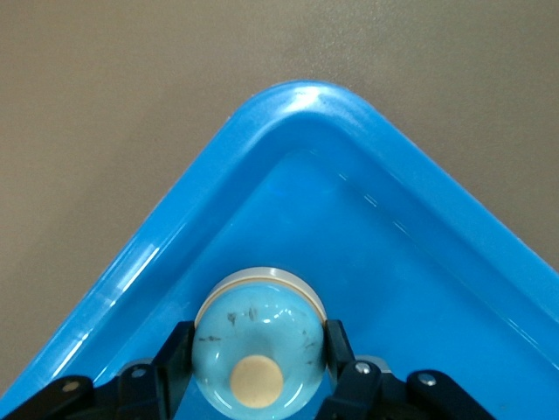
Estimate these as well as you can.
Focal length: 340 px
The photo places the spot at pixel <365, 227> at a depth of 6 inches.
Along the camera's viewing axis, the spot at pixel <45, 307> is 7 inches out.
The distance between the camera and the spot at pixel <373, 337> comes out to 7 inches.
The direct distance between the spot at pixel <45, 307> and the spot at pixel <440, 90> works out to 9 inches.
